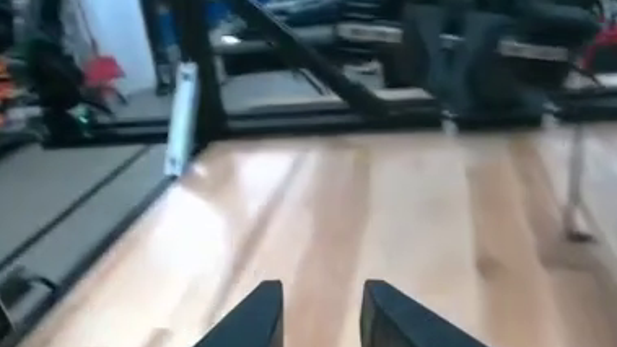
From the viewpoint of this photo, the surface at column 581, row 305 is 15 in away.
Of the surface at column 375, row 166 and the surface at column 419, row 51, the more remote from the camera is the surface at column 375, row 166.
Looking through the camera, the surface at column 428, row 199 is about 22 in away.
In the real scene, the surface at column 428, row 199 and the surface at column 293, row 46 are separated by 11 in, point to point.
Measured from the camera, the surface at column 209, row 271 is 18 in away.
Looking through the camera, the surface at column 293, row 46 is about 28 in away.
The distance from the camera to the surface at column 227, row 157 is 30 in.
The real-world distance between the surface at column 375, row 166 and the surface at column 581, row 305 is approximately 13 in.
